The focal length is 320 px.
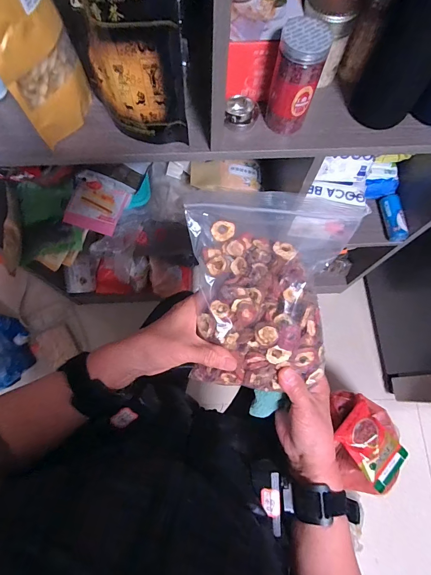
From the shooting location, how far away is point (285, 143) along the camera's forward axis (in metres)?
0.486

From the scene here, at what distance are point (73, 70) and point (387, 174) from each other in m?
0.673

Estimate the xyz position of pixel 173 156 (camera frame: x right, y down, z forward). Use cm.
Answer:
(-5.9, -18.6, 45.9)

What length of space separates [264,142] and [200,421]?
0.410 meters

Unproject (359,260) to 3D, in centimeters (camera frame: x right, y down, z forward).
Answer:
(46.8, -8.7, 105.4)

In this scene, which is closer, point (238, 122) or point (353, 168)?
point (238, 122)

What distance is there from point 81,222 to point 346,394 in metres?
0.788

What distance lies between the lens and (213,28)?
11.90 inches

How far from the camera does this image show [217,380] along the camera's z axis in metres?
0.349

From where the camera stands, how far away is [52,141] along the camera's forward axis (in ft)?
1.465

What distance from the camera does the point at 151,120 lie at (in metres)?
0.423

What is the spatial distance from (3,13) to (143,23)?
13.8 cm

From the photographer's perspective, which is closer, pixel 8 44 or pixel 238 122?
pixel 8 44

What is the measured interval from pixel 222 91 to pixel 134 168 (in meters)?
0.353

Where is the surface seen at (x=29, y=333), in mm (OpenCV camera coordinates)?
(-602, 151, 1050)

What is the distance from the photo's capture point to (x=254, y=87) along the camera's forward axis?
45.8cm

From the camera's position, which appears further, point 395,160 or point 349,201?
point 395,160

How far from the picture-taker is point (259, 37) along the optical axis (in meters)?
0.401

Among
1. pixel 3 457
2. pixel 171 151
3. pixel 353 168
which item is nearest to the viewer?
pixel 3 457

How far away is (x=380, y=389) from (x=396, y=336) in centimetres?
18.6

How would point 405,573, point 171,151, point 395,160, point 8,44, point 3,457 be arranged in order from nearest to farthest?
point 3,457
point 8,44
point 171,151
point 395,160
point 405,573

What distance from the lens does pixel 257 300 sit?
12.83 inches

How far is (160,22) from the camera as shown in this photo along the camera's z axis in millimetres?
311
